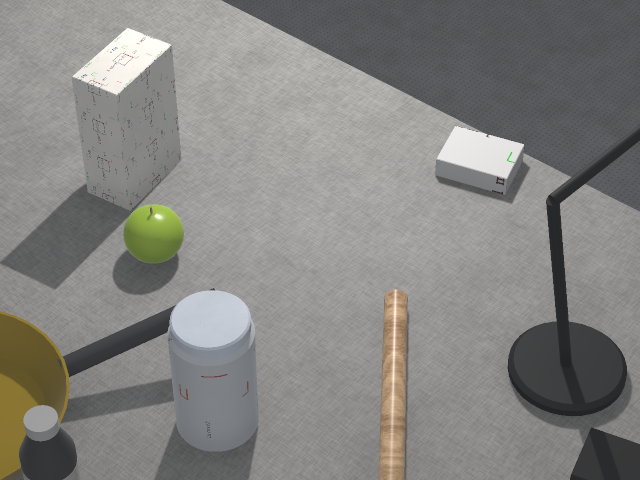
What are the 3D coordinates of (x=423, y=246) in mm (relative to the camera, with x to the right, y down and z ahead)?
(115, 7, 1734)

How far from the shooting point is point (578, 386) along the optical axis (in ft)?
5.143

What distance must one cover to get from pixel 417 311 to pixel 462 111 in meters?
1.746

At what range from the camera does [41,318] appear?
165.7 cm

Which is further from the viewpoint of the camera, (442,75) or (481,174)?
(442,75)

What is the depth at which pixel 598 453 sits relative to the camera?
1.439 meters

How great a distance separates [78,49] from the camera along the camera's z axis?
1.986 metres

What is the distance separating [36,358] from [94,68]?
0.324 metres

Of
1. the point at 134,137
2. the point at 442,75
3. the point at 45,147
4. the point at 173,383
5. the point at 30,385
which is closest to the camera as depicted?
the point at 173,383

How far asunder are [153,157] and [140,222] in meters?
0.122

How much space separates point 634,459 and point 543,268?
32.8 cm

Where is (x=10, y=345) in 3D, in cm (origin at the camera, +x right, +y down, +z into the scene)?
(-31.8, 10.8, 160.5)

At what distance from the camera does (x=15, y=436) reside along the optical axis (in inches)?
60.63

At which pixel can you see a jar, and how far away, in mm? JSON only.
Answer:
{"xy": [213, 370], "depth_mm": 1439}

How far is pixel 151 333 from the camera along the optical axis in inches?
61.77

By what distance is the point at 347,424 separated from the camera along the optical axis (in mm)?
1556

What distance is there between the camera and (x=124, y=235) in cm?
169.3
